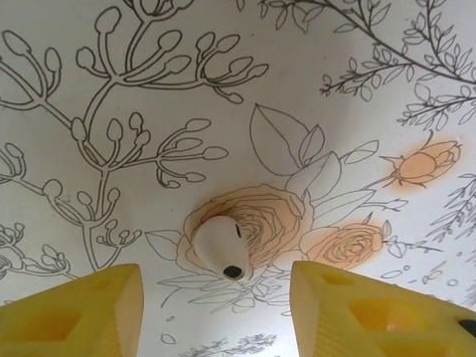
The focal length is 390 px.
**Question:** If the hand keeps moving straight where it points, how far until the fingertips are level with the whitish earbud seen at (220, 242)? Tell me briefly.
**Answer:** Approx. 12 mm.

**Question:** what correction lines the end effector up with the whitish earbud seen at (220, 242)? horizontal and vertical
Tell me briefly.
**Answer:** Approximately 1 mm to the right and 1 mm up.

